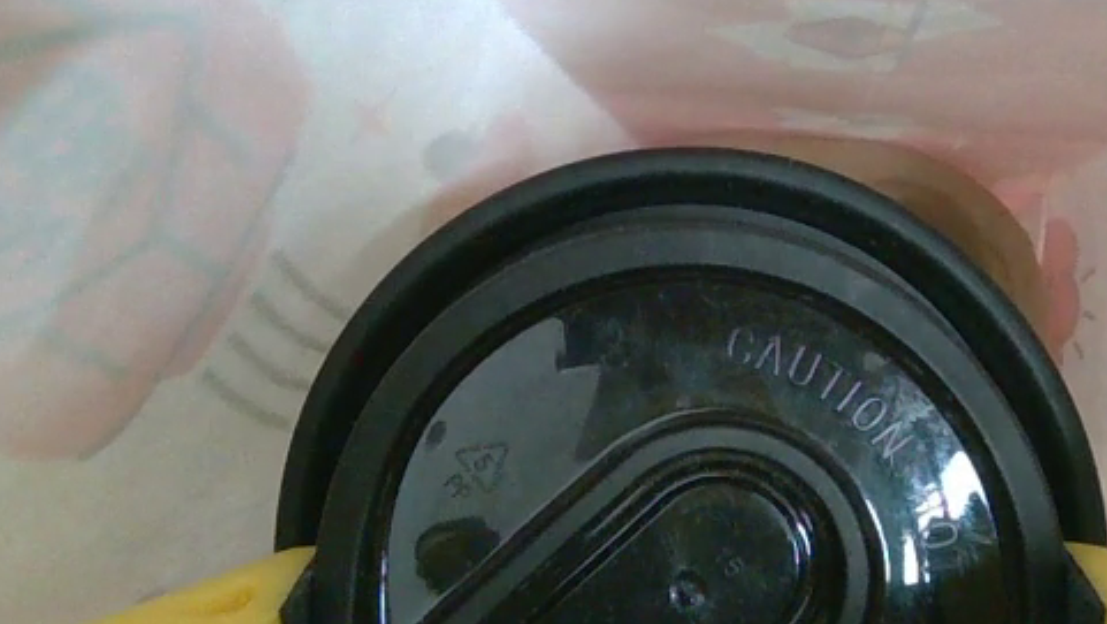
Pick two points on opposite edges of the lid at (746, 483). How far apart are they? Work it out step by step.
True span: about 8.6 cm
Edge pixels: (286, 483), (1094, 483)
Span in pixels = 1094 - 286 = 808 px
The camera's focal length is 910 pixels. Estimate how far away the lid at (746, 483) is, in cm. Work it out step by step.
Distance = focal length * true span / span in pixels = 910 * 8.6 / 808 = 9.7 cm
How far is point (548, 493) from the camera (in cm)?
9.0
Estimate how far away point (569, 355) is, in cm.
9.1
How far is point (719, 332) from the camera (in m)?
0.091
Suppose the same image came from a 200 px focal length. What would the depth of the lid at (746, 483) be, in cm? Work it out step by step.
Distance = focal length * true span / span in pixels = 200 * 8.6 / 808 = 2.1 cm
